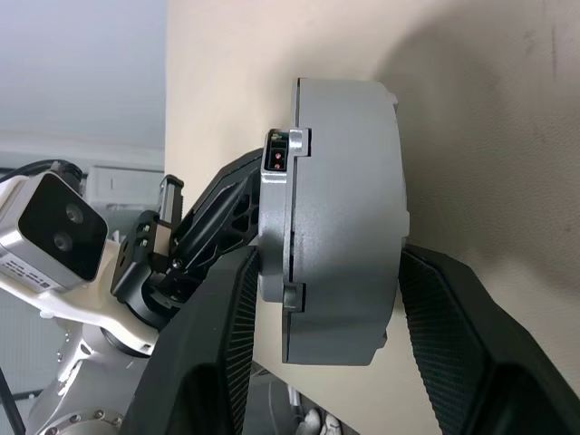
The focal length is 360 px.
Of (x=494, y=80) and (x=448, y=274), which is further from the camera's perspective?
(x=494, y=80)

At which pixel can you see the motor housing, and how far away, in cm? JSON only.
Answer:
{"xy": [349, 208], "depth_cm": 8.3}

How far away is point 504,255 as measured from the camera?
0.100 metres

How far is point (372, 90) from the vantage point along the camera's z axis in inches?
4.02

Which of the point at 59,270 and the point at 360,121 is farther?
the point at 59,270

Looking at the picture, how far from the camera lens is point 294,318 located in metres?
0.092

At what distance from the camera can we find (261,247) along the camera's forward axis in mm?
96

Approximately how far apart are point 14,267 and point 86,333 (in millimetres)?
72

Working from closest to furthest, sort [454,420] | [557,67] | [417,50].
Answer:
[454,420]
[557,67]
[417,50]

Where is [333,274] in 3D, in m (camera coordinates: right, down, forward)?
(0.011, 0.013, 0.085)

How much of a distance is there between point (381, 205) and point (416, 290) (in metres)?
0.022

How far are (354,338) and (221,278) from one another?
0.042 m

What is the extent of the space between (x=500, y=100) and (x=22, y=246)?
166 millimetres

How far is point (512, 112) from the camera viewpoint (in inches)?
3.91

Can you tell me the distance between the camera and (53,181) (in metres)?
0.151

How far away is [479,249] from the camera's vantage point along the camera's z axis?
0.348ft

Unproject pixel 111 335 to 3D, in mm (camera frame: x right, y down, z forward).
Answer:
(-93, 63, 190)

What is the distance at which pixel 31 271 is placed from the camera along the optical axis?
0.136 meters
